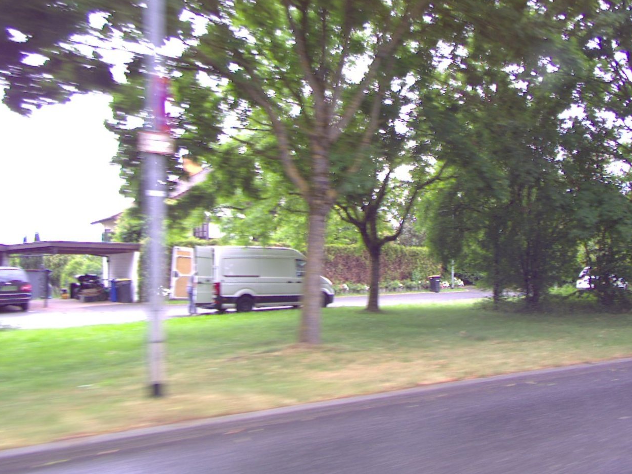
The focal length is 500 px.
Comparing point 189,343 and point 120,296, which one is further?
point 120,296

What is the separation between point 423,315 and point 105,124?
8.66 m

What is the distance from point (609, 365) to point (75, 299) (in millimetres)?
21600

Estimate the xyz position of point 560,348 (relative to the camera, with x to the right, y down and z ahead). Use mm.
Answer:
(3825, 1673, 7721)

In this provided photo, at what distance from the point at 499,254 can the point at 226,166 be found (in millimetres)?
10023

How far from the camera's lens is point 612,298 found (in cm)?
1623

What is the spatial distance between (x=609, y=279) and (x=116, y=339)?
50.5 feet

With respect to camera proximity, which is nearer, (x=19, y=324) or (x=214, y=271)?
(x=19, y=324)

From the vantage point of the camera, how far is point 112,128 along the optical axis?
30.6ft

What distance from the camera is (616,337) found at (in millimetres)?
8852

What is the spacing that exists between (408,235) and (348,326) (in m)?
27.7

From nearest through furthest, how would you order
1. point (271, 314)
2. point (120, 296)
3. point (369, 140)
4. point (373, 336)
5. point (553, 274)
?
point (373, 336)
point (369, 140)
point (271, 314)
point (553, 274)
point (120, 296)

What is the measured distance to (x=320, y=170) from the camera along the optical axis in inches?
326

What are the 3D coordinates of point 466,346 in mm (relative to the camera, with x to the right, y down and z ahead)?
(2497, 1750, 8213)

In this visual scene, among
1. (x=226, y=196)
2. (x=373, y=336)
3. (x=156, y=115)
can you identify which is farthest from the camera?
(x=226, y=196)

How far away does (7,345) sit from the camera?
8695mm

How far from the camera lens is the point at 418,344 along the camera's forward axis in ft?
27.3

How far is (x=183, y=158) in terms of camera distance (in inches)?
328

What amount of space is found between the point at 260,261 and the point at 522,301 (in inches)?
374

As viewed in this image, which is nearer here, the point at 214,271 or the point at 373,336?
the point at 373,336

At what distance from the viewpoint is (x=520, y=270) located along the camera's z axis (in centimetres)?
1667

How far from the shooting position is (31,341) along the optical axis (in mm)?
9264

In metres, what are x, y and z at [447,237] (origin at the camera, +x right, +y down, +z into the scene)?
(4.96, 0.01, 18.78)
